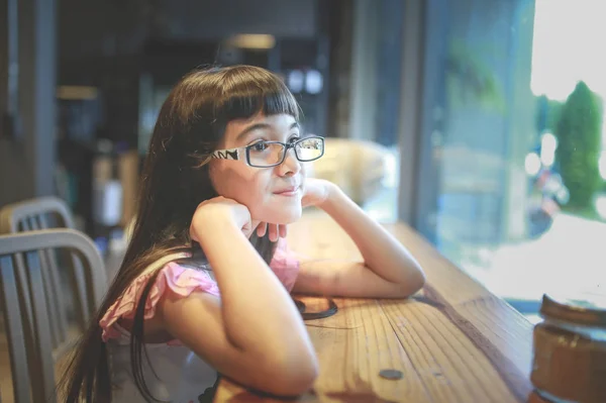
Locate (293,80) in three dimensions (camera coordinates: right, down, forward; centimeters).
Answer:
(-8, -100, 487)

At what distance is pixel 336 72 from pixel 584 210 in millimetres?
3539

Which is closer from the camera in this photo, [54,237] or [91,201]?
[54,237]

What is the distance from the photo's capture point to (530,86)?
188 centimetres

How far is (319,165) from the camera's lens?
2.47 meters

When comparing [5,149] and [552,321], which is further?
[5,149]

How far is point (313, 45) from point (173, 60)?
1204 millimetres

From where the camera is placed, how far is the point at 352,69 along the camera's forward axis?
4281mm

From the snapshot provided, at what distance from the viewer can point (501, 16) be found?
1.98m

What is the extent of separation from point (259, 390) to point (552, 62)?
4.60ft

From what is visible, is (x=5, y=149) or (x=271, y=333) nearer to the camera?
(x=271, y=333)

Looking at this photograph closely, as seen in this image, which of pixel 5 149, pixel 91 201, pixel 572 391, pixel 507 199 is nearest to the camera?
pixel 572 391

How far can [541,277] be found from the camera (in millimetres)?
1710

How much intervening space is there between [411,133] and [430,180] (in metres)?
0.20

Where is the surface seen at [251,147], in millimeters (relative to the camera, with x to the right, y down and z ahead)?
(-73, -77, 844)

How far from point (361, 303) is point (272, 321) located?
1.32 ft

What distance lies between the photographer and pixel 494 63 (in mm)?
2105

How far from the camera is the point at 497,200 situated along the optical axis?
2191mm

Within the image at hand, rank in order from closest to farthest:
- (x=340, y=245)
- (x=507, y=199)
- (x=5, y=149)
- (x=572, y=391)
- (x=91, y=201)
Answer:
(x=572, y=391) < (x=340, y=245) < (x=507, y=199) < (x=5, y=149) < (x=91, y=201)

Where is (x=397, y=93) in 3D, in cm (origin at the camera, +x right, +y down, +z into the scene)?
(43, -49, 267)

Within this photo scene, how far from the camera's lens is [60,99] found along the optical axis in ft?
17.4

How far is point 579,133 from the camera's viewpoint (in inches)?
59.7

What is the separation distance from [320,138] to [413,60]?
1525 millimetres
